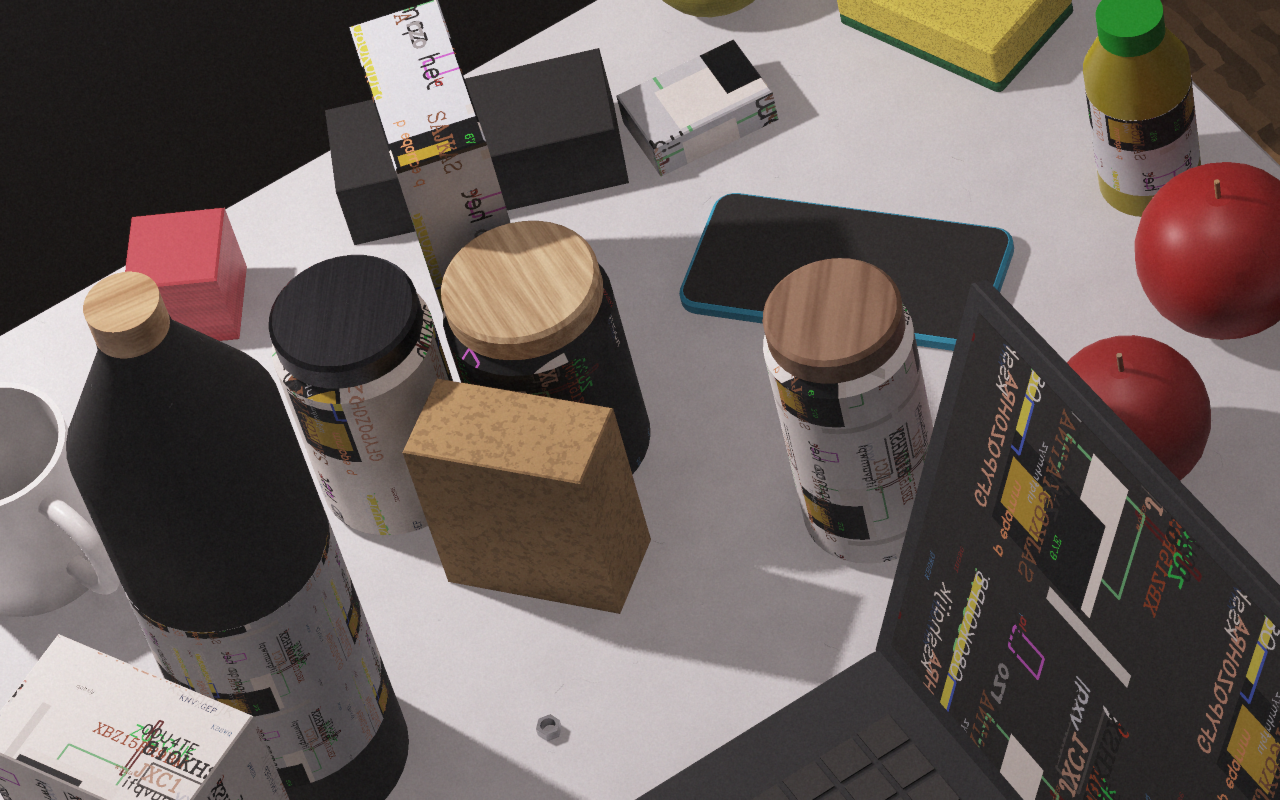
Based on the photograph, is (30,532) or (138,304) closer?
(138,304)

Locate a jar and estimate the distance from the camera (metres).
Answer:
(542,323), 1.861 metres

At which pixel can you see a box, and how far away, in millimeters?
(528, 495), 1857 millimeters

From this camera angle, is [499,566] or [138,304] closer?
[138,304]

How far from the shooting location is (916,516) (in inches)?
71.17

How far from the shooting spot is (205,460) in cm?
167.9

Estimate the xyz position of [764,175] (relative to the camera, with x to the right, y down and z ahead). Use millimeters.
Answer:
(59, -106, 2056)

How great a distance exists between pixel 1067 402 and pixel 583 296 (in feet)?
0.86

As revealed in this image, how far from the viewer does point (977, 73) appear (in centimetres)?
206.1

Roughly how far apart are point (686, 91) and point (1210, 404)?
31.1 centimetres

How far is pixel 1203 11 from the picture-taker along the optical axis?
9.983 feet

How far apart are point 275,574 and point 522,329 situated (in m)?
0.19

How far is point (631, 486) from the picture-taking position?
6.220 ft

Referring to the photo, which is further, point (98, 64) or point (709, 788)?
point (98, 64)

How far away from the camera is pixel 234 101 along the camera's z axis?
7.776 ft

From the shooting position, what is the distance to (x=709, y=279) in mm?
2010

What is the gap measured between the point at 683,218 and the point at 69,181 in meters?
0.44

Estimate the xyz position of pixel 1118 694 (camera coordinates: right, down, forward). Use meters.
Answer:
(0.189, 0.116, 1.711)

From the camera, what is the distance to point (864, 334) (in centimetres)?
179.8
